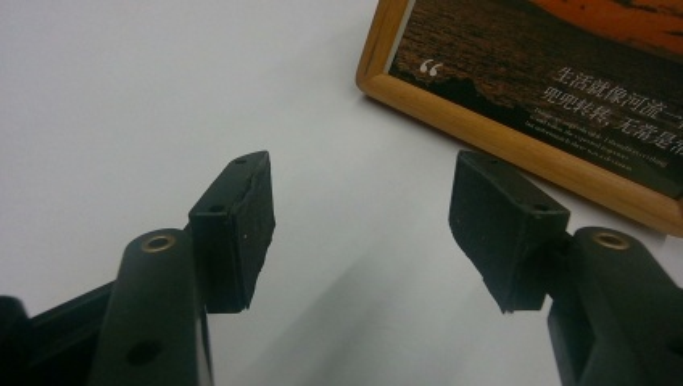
Estimate the depth separation of the spot at column 295, row 105 relative to the spot at column 509, row 139. Use inches. Answer: The gap is 1.1 inches.
At what distance from the camera does the spot at column 227, row 50 appear (inches)? Answer: The spot at column 227, row 50 sits about 9.0 inches away.
The spot at column 227, row 50 and the spot at column 509, row 139: distance (inches)? Answer: Somewhere around 7.1 inches.
